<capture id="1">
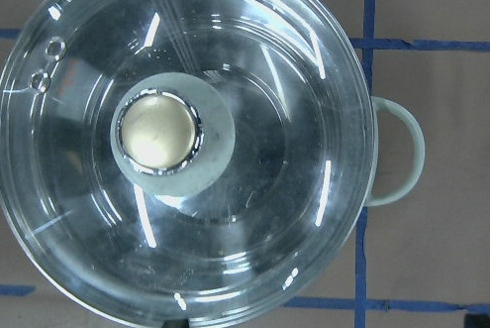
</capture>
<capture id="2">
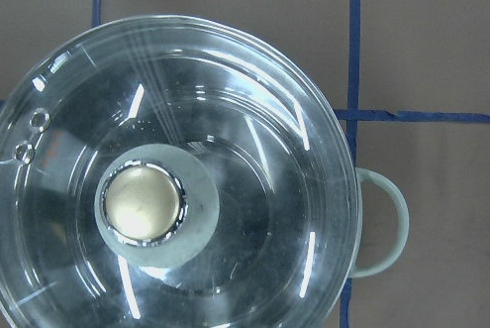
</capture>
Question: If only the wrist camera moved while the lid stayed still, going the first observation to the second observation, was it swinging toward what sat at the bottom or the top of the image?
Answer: the top

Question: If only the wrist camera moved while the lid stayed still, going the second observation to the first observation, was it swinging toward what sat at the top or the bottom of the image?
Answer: the bottom

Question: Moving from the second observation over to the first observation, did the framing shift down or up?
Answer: down

